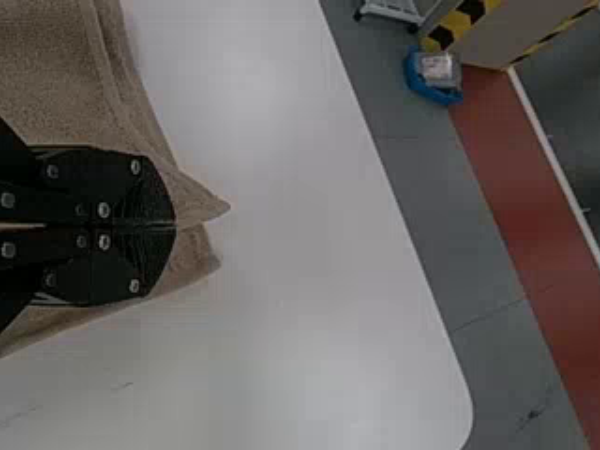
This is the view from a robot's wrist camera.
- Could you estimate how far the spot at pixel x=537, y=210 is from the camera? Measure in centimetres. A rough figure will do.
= 217
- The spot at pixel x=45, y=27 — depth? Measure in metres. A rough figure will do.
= 0.27
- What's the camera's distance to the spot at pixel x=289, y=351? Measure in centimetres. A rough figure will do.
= 29
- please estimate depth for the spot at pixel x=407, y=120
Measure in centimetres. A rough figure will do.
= 185
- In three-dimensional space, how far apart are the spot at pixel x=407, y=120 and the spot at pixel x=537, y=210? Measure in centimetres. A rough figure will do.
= 95
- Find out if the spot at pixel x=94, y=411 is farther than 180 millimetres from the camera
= Yes
